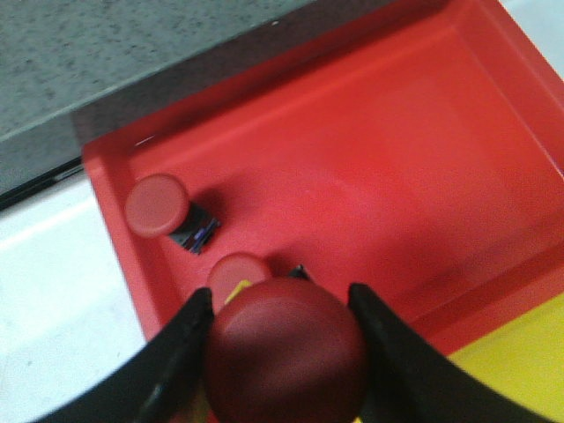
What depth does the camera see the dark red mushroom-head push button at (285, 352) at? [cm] About 8.7 cm
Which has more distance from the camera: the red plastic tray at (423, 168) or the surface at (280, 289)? The red plastic tray at (423, 168)
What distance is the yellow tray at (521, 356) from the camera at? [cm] About 28.4 cm
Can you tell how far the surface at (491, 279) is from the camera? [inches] About 11.7 in
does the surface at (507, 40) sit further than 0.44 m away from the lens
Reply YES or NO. NO
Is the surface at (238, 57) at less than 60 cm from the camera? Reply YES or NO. YES
